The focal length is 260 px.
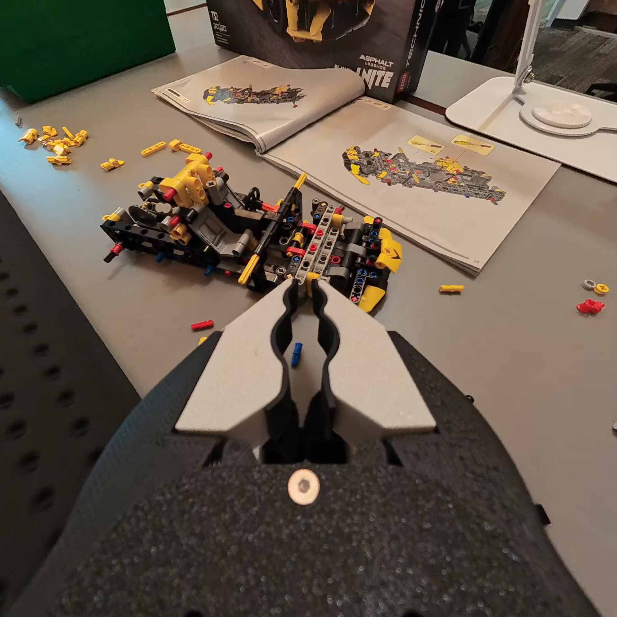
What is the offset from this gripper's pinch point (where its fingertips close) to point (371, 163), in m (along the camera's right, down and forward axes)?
(0.071, -0.145, 0.134)

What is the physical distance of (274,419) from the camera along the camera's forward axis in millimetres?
71

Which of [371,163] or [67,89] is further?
[67,89]

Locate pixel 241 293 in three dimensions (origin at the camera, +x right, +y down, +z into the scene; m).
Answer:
(-0.054, -0.012, 0.209)

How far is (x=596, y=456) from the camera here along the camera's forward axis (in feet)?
0.477

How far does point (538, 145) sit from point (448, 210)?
16.2cm

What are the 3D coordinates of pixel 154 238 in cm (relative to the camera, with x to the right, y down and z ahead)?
(-12.2, -5.5, 20.5)

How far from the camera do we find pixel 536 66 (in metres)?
1.892

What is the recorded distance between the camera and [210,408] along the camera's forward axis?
0.068 m

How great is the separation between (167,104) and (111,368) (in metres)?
0.402

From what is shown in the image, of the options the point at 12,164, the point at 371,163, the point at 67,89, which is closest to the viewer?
the point at 371,163

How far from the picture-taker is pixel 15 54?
13.73 inches

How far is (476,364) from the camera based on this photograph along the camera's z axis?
0.174 m

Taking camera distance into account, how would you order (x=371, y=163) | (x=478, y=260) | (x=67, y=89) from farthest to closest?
(x=67, y=89), (x=371, y=163), (x=478, y=260)

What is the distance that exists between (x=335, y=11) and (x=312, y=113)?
0.456 feet

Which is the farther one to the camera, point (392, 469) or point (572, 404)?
point (572, 404)

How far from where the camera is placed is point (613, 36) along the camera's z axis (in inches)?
84.07

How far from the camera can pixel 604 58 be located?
1938mm

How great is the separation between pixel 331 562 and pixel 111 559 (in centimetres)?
3.5

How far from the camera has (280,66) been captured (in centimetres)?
42.6

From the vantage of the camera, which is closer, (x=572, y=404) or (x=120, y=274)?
(x=572, y=404)

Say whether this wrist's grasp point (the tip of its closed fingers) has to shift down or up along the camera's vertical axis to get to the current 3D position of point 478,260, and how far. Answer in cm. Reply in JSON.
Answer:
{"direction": "up", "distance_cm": 2.4}

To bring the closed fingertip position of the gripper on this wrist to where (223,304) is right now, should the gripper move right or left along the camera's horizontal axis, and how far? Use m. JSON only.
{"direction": "left", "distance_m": 0.066}

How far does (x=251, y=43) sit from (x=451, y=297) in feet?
1.753

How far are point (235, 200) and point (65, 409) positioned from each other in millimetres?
180

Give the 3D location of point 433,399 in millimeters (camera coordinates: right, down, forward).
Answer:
(34, 25, 71)

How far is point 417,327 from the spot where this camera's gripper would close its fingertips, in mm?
93
